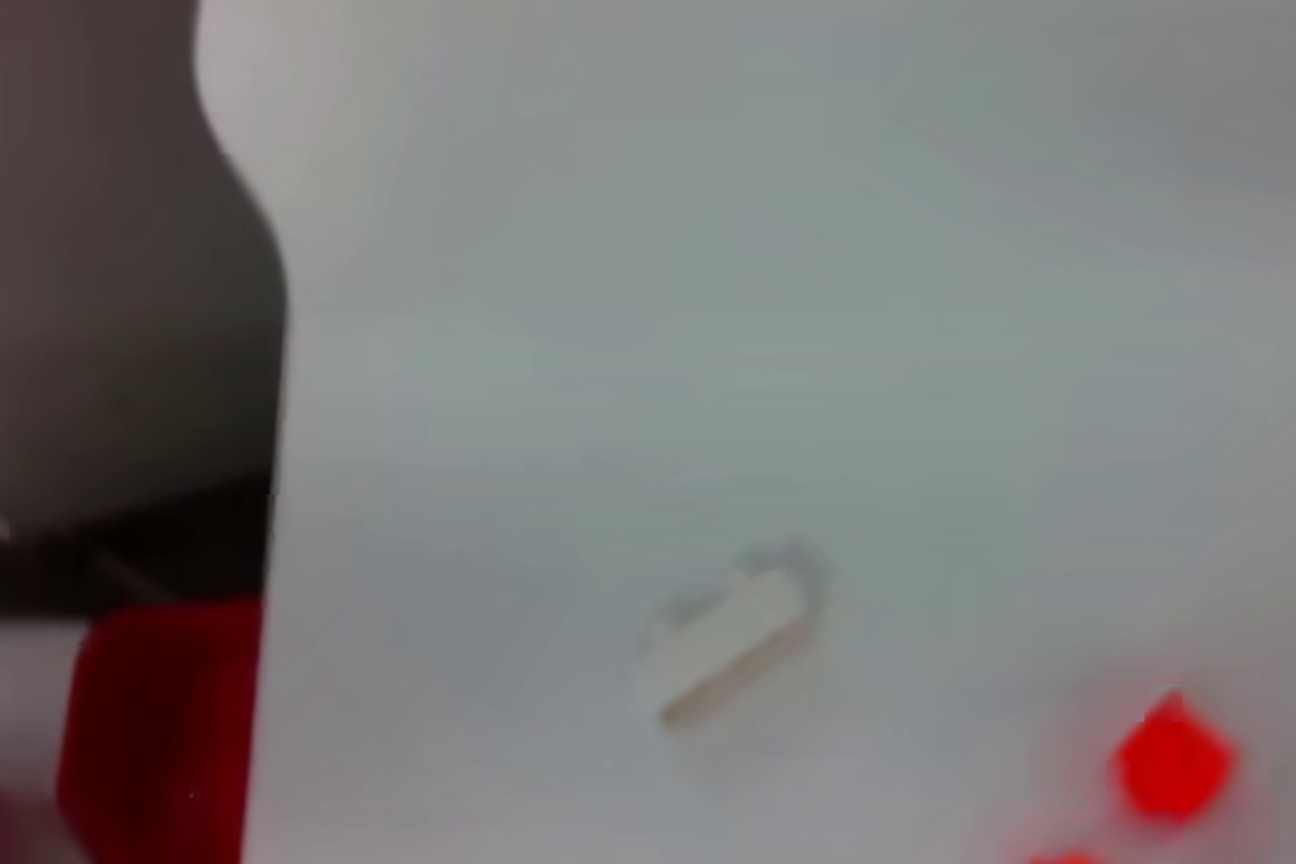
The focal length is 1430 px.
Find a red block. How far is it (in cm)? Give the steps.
Pixel: (1178, 761)
Edge pixels: (1133, 808), (1210, 728)
Span in pixels = √((1210 − 1133)² + (808 − 728)²) = 111 px
Physical span ≈ 2.0 cm
Distance = focal length × physical span / span in pixels = 1430 × 2.0 / 111 = 25.8 cm
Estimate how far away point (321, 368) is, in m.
0.292
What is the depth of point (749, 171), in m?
0.300
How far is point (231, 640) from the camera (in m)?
0.732
